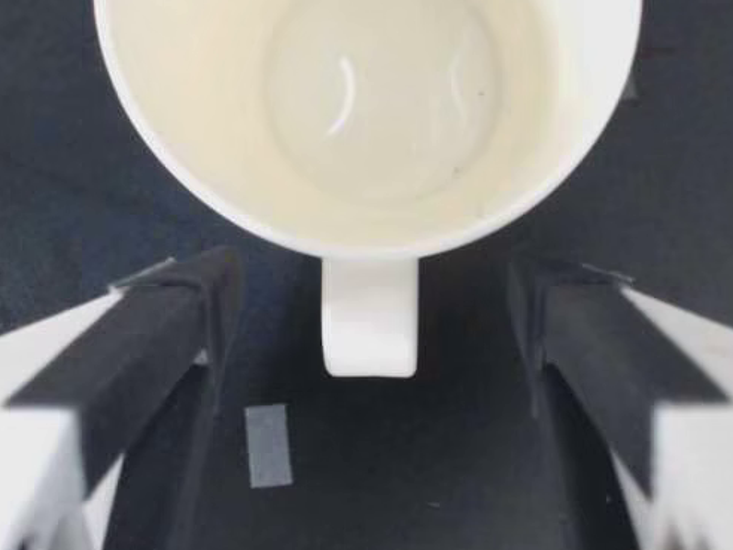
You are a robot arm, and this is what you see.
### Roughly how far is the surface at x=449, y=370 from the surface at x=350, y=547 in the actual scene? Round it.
5cm

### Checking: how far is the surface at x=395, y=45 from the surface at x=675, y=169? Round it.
7cm

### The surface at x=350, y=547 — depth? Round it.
22cm

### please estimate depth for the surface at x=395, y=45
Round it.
22cm

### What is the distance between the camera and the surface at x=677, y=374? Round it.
8cm

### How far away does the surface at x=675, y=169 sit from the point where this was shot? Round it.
22cm

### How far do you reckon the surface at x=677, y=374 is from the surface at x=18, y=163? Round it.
19cm

